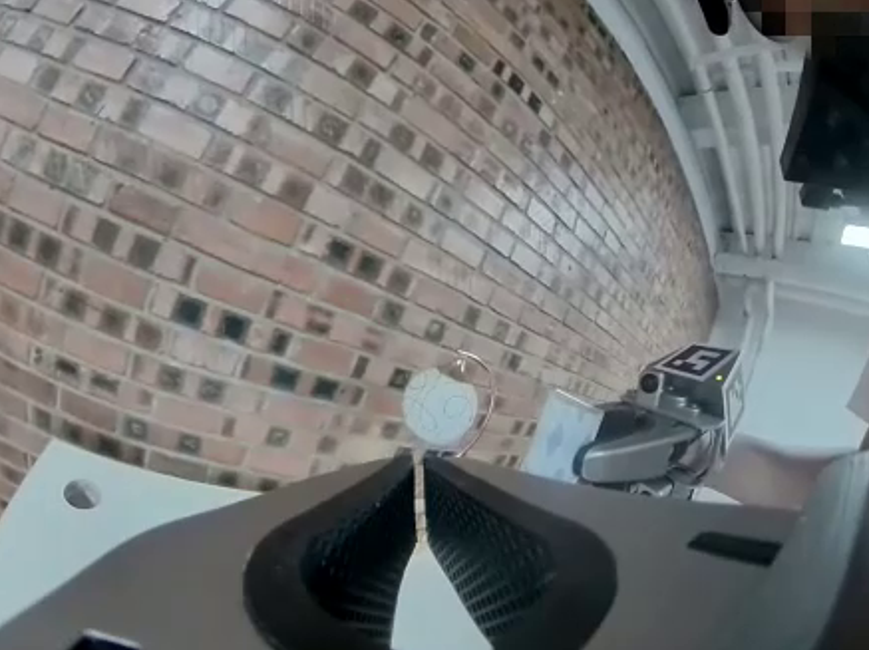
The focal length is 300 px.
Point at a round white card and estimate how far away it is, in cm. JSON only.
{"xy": [440, 406], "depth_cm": 48.7}
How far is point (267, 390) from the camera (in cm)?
49.0
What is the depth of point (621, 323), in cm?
104.3
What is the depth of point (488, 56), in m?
0.555
